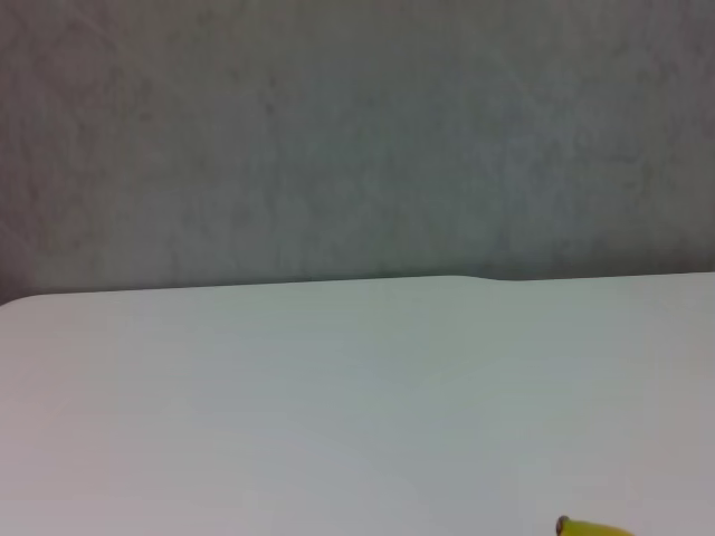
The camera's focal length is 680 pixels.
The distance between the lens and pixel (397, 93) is 55.7 centimeters.
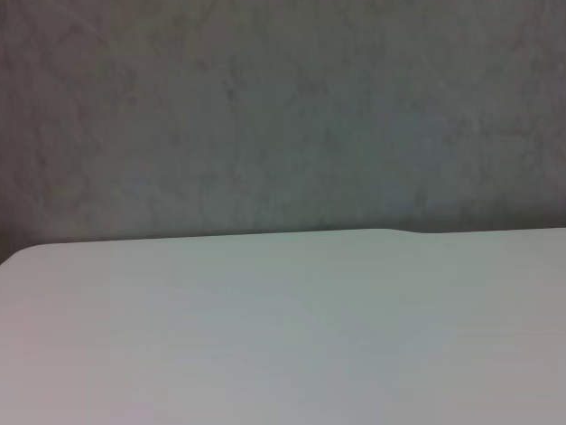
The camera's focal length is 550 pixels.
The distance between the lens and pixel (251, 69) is 54.7 centimeters.
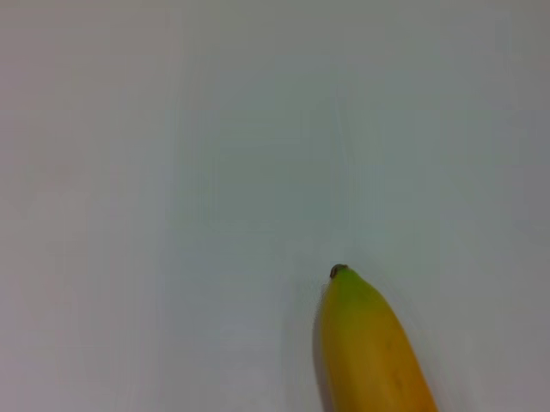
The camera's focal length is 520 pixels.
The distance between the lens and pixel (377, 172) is 30.0 centimeters.
